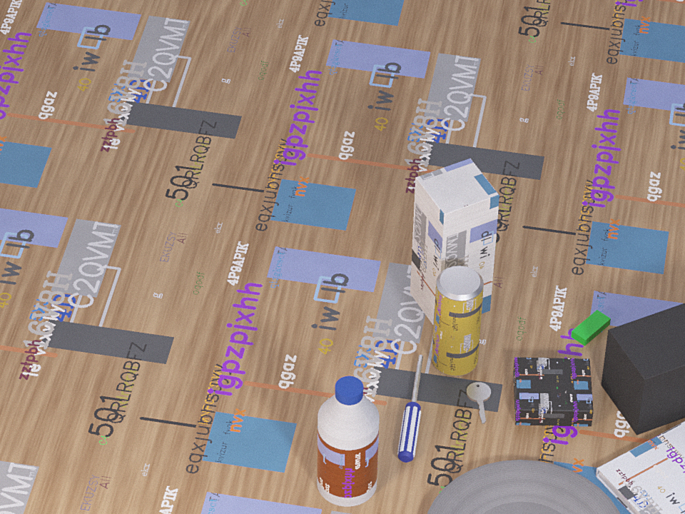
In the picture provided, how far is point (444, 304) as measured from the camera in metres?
2.883

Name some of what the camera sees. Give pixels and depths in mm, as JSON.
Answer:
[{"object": "bottle", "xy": [347, 445], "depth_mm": 2756}, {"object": "box", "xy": [452, 230], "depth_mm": 2902}]

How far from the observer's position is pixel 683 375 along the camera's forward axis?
2.866 metres

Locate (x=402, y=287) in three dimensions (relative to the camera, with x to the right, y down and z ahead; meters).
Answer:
(0.071, 0.036, 3.061)

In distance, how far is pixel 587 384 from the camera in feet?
9.589

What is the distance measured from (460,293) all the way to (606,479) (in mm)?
260

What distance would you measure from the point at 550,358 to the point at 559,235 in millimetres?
226

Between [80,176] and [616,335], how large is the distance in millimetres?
718

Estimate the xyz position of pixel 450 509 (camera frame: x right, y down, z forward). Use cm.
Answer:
(11.7, 27.3, 281.3)

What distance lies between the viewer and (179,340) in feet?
9.833

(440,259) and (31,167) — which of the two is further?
(31,167)

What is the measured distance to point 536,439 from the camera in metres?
2.901

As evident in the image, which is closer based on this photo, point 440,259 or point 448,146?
point 440,259

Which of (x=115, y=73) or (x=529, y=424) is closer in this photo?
(x=529, y=424)

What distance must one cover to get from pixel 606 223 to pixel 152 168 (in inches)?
22.05

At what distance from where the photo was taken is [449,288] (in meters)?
2.877

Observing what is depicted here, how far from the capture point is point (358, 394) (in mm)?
2731

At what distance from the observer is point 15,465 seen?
286.4cm
